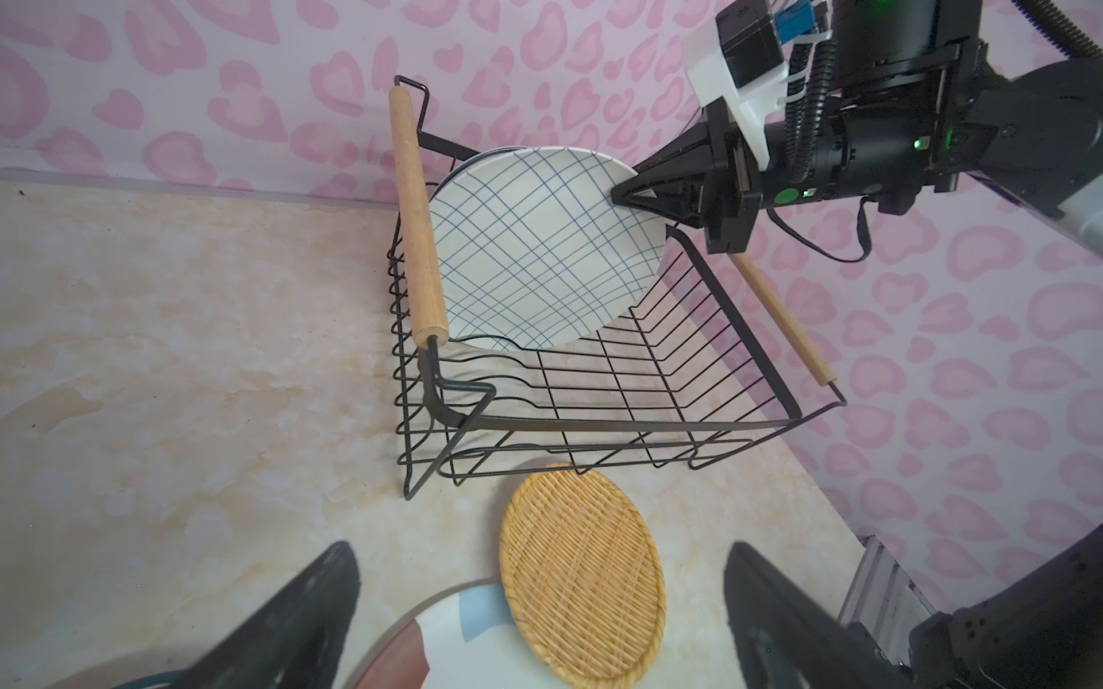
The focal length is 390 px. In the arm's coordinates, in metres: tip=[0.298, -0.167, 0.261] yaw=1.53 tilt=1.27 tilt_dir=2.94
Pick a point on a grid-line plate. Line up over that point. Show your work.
Grid-line plate: pixel (537, 256)
Going straight down, the gripper lands at: (357, 677)
Offset right in the picture: about 0.053 m
Offset up in the picture: about 0.283 m
Picture right, in the arm's axes = (cos(yaw), sin(yaw)) = (cos(1.53), sin(1.53)) = (0.041, 0.999)
Picture up, in the arm's axes = (-sin(yaw), cos(yaw)) = (-0.999, 0.041)
Move = offset right * picture right + offset up * picture up = 0.053 * (0.041, 0.999) + 0.283 * (-0.999, 0.041) = (-0.281, 0.065) m
Goal = tip + move = (0.298, -0.167) + (-0.281, 0.065) = (0.017, -0.102) m
Length of the move = sqrt((-0.281)^2 + 0.065^2) = 0.288 m
Lined up already (within 0.02 m)? 0.288 >= 0.02, so no
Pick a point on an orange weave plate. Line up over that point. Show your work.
Orange weave plate: pixel (585, 579)
Going straight down, the gripper lands at: (357, 677)
Offset right in the picture: about 0.181 m
Offset up in the picture: about 0.073 m
Picture right, in the arm's axes = (cos(yaw), sin(yaw)) = (cos(1.53), sin(1.53)) = (0.041, 0.999)
Picture up, in the arm's axes = (-sin(yaw), cos(yaw)) = (-0.999, 0.041)
Move = offset right * picture right + offset up * picture up = 0.181 * (0.041, 0.999) + 0.073 * (-0.999, 0.041) = (-0.066, 0.184) m
Goal = tip + move = (0.298, -0.167) + (-0.066, 0.184) = (0.232, 0.017) m
Length of the move = sqrt((-0.066)^2 + 0.184^2) = 0.195 m
Lined up already (within 0.02 m)? 0.195 >= 0.02, so no
